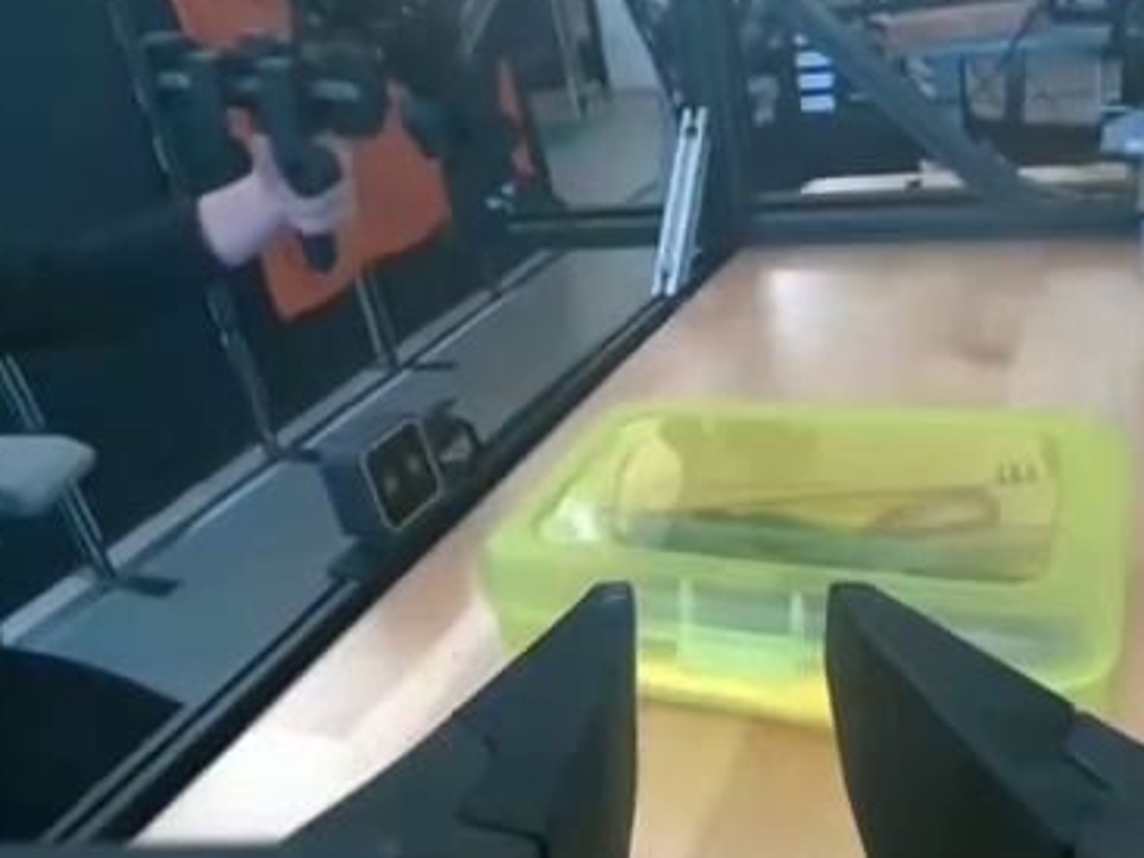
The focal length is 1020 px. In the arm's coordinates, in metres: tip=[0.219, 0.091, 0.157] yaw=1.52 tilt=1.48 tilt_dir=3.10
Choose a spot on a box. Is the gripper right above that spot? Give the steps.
Box: pixel (730, 507)
Going straight down, the gripper lands: below the image
Offset right in the image ≈ 0.002 m
Offset up in the image ≈ 0.276 m
Image right, in the arm's axes = (cos(yaw), sin(yaw)) = (cos(1.52), sin(1.52)) = (0.051, 0.999)
Image up, in the arm's axes = (-sin(yaw), cos(yaw)) = (-0.999, 0.051)
Move = offset right · image right + offset up · image up = 0.002 · (0.051, 0.999) + 0.276 · (-0.999, 0.051) = (-0.276, 0.016) m
Target = tip + move = (0.219, 0.091) + (-0.276, 0.016) = (-0.057, 0.107) m
Distance to move = √((-0.276)² + 0.016²) = 0.276 m
Lined up (within 0.02 m)? 0.276 ≥ 0.02, so no
